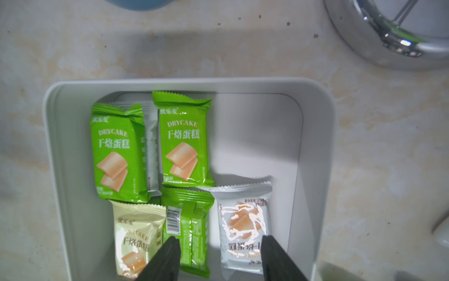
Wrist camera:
Question: how far forward along the tool axis is the green packet seen at (183, 111) relative to the finger tips
(A) 1.8 inches (B) 0.9 inches (C) 2.5 inches (D) 1.3 inches
Answer: (C)

Question: Break down the path from the hand to the storage box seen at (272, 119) into its three gripper-frame parts.
(A) 1.7 inches right, 1.8 inches up and 2.8 inches forward (B) 1.7 inches left, 1.8 inches down and 2.8 inches forward (C) 1.7 inches left, 1.8 inches up and 2.8 inches forward (D) 1.7 inches right, 1.8 inches down and 2.8 inches forward
Answer: (A)

Question: Current distance from fingertips to the cream packet seen at (139, 219)?
(A) 2.4 inches (B) 3.5 inches
Answer: (B)

